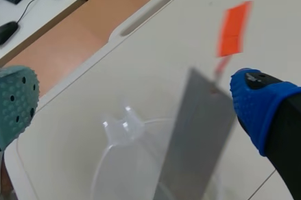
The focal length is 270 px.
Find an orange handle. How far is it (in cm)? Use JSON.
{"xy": [234, 29], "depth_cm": 35.0}
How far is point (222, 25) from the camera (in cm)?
35.9
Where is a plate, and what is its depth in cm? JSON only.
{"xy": [197, 141], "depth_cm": 18.2}
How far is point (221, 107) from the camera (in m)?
0.16
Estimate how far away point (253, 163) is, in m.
0.25
